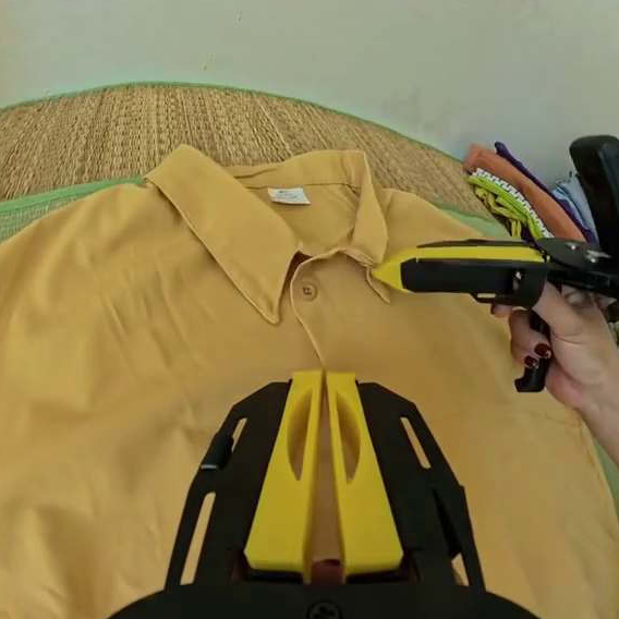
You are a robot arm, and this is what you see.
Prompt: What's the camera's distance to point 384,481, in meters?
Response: Depth: 0.069 meters.

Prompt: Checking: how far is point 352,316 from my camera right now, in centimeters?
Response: 22.4 centimeters, roughly.

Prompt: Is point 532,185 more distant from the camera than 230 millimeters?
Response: yes

